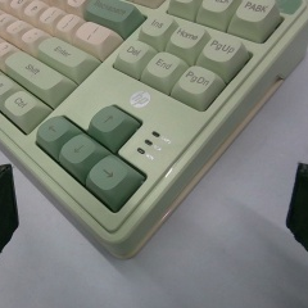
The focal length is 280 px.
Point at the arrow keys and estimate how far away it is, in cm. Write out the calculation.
Pixel: (87, 150)
Edge pixels: (68, 170), (94, 142)
Apparent size = sqrt((94 - 68)**2 + (170 - 142)**2) = 38 px
Physical size ~ 1.6 cm
Distance = focal length * physical size / apparent size = 280 * 1.6 / 38 = 11.8 cm
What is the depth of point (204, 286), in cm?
10.8
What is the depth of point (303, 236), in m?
0.080
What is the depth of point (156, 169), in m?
0.113
